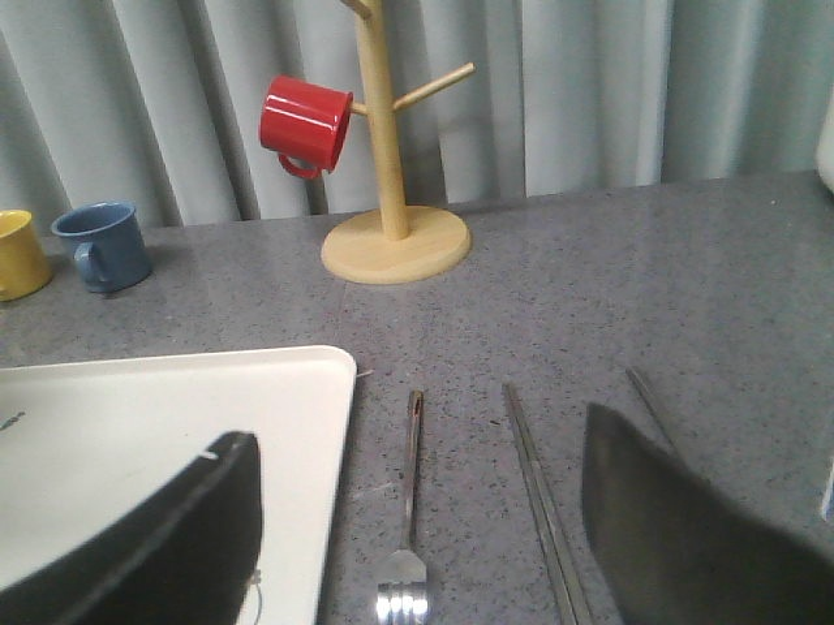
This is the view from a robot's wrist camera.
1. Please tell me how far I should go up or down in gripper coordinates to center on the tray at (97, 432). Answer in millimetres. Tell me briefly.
The gripper should go 171 millimetres down.
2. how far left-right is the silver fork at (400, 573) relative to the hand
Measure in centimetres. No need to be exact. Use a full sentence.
Centering the tool tip on the silver fork at (400, 573) calls for a sideways translation of 1 centimetre left.
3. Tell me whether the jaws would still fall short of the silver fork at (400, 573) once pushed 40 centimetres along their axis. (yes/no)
no
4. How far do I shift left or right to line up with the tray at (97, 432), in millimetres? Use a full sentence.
The side-to-side move that centers the gripper on the tray at (97, 432) is 221 millimetres left.
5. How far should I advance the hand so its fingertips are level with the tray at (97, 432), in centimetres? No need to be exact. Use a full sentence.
Projected onto the approach axis, the distance from the fingertips to the tray at (97, 432) comes to 28 centimetres.
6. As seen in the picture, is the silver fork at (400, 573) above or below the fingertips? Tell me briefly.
In the picture, the silver fork at (400, 573) is below the fingertips.
